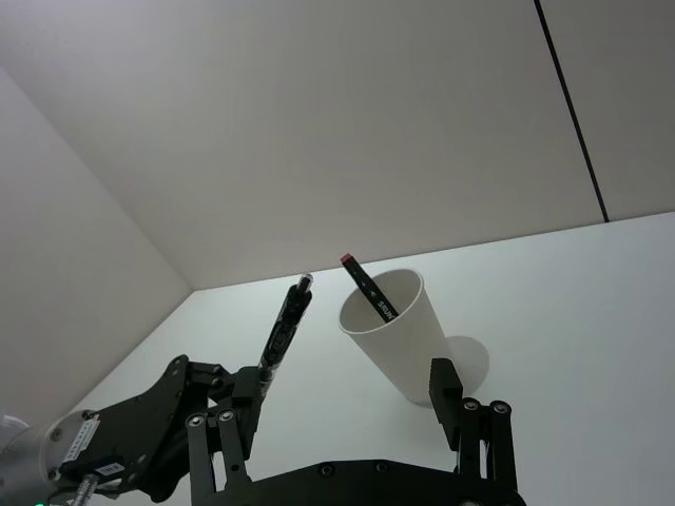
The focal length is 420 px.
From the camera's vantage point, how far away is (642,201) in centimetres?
45.1

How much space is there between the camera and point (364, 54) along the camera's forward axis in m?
0.491

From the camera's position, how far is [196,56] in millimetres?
604

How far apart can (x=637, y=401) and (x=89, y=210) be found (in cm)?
98.3

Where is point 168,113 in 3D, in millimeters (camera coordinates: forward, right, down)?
(705, -284, -240)

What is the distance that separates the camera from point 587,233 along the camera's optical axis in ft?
1.600

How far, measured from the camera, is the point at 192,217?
2.840 ft

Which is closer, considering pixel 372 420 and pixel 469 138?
pixel 372 420

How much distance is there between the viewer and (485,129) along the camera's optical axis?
1.580 feet

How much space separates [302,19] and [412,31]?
140 mm

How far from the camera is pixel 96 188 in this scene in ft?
2.994

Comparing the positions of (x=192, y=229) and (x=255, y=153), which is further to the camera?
(x=192, y=229)

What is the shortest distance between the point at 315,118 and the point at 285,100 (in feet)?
0.168

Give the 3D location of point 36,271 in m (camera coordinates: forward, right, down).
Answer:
(0.809, -0.587, 0.035)

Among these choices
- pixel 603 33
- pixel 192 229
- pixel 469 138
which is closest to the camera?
pixel 603 33

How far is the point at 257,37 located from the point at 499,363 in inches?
19.28

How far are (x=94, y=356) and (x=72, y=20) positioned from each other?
2.082ft

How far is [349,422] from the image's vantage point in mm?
449

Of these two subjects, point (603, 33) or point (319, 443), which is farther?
point (319, 443)

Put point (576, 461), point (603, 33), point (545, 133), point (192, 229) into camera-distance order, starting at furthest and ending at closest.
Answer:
point (192, 229), point (545, 133), point (603, 33), point (576, 461)

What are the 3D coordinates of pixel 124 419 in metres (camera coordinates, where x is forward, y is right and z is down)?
(0.280, -0.143, 0.113)

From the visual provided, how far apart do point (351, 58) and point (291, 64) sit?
3.50 inches

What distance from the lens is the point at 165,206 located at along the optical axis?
0.886m
